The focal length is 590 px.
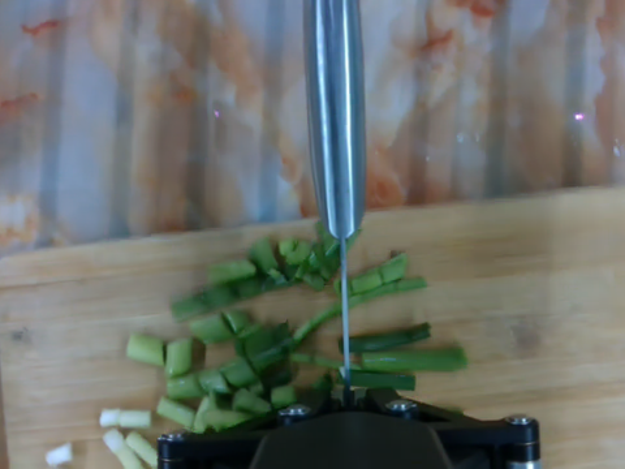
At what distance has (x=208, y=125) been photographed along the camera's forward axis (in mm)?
326

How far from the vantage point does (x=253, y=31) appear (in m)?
0.325

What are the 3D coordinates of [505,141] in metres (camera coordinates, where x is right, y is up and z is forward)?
(0.102, 0.049, 0.306)

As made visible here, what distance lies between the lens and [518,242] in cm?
28.7

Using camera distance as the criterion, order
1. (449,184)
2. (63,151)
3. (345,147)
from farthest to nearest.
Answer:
(63,151)
(449,184)
(345,147)

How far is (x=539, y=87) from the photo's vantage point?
1.001 ft

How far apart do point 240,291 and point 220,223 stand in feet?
0.144

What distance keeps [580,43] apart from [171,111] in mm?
221

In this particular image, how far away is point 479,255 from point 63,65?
0.248 metres

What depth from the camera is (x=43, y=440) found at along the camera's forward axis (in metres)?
0.311

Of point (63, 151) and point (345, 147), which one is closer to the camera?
point (345, 147)

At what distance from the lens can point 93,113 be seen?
333 millimetres

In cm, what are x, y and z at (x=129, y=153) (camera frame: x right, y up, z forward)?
(-9.9, 4.4, 33.0)

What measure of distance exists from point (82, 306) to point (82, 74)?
0.416 ft

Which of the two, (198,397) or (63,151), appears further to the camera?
(63,151)

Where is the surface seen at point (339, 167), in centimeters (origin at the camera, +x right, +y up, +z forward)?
(0.7, 1.9, 16.5)

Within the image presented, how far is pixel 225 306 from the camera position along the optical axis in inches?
11.90

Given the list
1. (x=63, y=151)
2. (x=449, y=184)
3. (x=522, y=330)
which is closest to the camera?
(x=522, y=330)

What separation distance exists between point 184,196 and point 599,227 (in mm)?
216

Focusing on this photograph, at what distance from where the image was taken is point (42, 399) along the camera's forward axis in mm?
312

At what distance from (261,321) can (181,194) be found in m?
0.083

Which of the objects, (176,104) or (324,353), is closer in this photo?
(324,353)

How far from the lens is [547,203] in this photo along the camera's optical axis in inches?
11.27
